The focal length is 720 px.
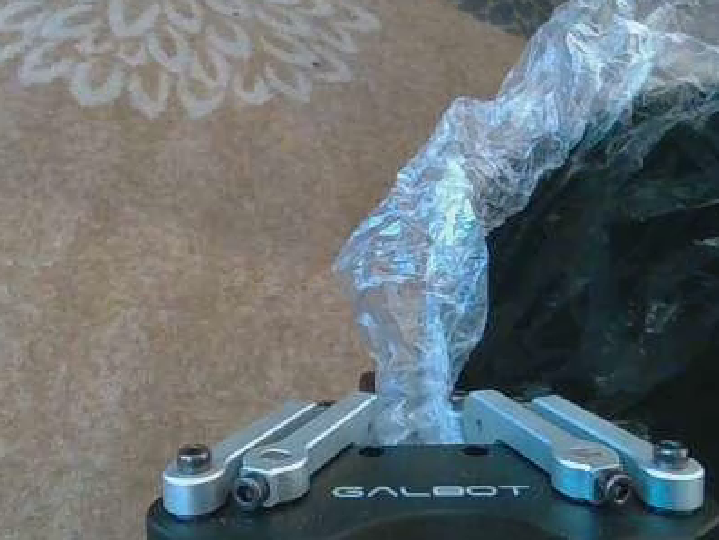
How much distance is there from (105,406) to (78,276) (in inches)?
3.83

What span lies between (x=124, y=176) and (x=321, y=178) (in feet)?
0.521

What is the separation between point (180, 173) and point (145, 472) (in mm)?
236

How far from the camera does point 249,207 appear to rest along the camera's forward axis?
22.27 inches

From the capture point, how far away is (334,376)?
1.662ft

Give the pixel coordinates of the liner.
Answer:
(513, 156)

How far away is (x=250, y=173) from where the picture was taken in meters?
0.586

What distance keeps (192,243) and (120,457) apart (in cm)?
16.4

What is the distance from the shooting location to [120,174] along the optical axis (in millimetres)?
548

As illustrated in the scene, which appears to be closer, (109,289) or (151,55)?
(109,289)

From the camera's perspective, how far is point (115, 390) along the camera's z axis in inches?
17.98

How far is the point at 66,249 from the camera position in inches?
19.72

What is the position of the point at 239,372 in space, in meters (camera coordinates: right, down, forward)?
(-0.080, 0.068, 0.488)

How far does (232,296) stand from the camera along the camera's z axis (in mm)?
518

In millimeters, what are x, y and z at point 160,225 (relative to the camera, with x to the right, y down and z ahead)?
(-148, -33, 533)

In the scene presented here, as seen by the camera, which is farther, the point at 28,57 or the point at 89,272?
the point at 28,57

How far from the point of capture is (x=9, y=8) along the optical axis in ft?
2.002

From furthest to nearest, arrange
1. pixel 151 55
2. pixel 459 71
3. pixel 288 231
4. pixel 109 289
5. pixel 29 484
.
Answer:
pixel 459 71 → pixel 151 55 → pixel 288 231 → pixel 109 289 → pixel 29 484
